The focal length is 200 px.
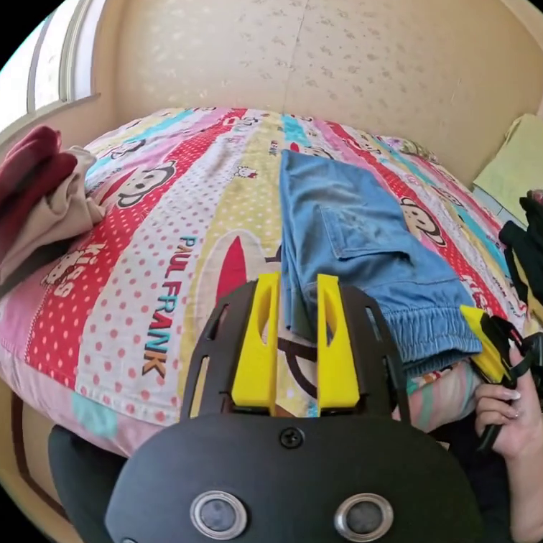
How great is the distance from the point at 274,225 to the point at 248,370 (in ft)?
1.043

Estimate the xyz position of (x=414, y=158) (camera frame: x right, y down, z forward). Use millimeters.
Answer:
(1105, -937, 1218)

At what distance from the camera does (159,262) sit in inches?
10.66

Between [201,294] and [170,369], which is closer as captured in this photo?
[170,369]

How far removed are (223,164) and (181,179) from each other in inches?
5.25

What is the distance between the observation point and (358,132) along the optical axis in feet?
4.512

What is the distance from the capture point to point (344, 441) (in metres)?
0.041

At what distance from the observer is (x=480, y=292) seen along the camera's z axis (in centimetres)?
30.0

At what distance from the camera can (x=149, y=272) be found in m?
0.259

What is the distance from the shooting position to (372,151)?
1.009 meters

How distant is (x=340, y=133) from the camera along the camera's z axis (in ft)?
3.967

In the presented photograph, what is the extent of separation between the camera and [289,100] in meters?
1.363

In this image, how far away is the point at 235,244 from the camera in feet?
1.029

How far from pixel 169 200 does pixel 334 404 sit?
451mm

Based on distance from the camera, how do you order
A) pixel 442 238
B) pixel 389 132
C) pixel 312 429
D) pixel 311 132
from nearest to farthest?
pixel 312 429 < pixel 442 238 < pixel 311 132 < pixel 389 132

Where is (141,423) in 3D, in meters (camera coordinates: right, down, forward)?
(-0.137, 0.147, 0.146)

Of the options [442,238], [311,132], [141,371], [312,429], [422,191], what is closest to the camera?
[312,429]

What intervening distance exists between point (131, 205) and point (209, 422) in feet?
1.617

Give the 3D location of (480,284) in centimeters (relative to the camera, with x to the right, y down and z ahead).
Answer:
(51.6, 2.4, 32.7)

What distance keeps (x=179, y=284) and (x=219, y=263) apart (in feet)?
0.208

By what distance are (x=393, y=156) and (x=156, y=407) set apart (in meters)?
1.605

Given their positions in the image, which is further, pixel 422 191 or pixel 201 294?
pixel 422 191
